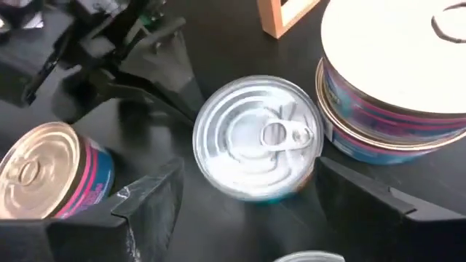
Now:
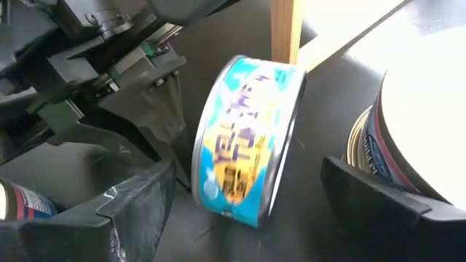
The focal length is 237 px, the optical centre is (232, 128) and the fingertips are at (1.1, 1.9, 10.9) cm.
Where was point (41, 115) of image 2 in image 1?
[90, 81]
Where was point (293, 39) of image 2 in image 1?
[274, 1]
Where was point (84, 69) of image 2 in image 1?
[104, 44]
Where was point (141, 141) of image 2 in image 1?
[158, 92]
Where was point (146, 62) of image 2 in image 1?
[143, 31]
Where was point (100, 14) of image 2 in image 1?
[102, 1]
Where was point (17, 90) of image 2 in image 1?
[71, 66]
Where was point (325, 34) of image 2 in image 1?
out of view
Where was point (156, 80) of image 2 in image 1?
[153, 44]
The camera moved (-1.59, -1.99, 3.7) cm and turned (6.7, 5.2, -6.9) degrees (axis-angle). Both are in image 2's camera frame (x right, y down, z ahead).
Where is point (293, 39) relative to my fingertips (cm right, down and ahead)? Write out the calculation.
In image 1: (274, 1)
Lens distortion: small
Corrected for the turn = (274, 1) rotated by (-6.7, -5.2, 6.9) degrees = (263, 40)
Shift in x = 263 - 293 = -30 px
Pixels from centre = 263 - 232 = 31 px
Depth = (focal length * move right - pixels from centre * move ahead) / shift = (237 * (-1.59) - 31 * 3.7) / (-30) = (-376.83 - 114.7) / (-30) = -491.53 / (-30) = 16.4 cm
Right of the camera = (x - centre x) * depth / focal length = (293 - 232) * 16.4 / 237 = 4.2 cm
Down from the camera = (y - centre y) * depth / focal length = (39 - 128) * 16.4 / 237 = -6.2 cm
From the fingertips = (right, down, depth) - fingertips = (4.2, -6.2, 16.4) - (1.1, 1.9, 10.9) = (3.1, -8.1, 5.5) cm
Between the fingers? no
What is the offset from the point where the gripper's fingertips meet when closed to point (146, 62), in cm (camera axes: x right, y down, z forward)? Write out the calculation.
In image 1: (143, 31)
Lens distortion: too large to triangulate
Depth by eye ≈ 11.1 cm
Right of the camera = (x - centre x) * depth / focal length = (146 - 232) * 11.1 / 237 = -4.0 cm
Down from the camera = (y - centre y) * depth / focal length = (62 - 128) * 11.1 / 237 = -3.1 cm
From the fingertips = (right, down, depth) - fingertips = (-4.0, -3.1, 11.1) - (1.1, 1.9, 10.9) = (-5.1, -5.0, 0.2) cm
Between the fingers? no
